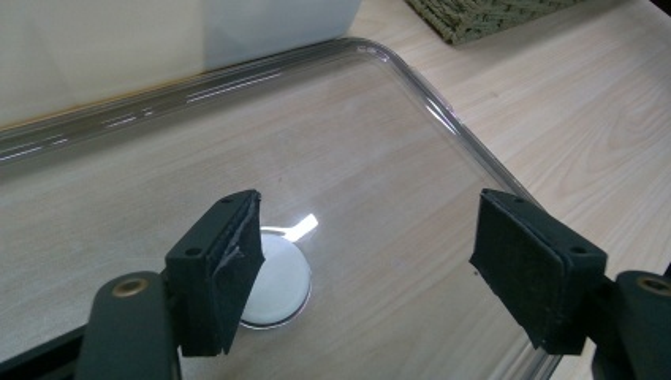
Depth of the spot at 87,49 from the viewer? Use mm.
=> ~127 mm
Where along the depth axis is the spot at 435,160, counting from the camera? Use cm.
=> ~19.6 cm
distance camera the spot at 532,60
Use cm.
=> ~28.4 cm
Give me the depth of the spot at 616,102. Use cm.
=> ~29.0 cm
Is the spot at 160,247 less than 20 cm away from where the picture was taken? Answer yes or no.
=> yes
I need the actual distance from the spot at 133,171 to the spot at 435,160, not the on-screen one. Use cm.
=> ~15.1 cm
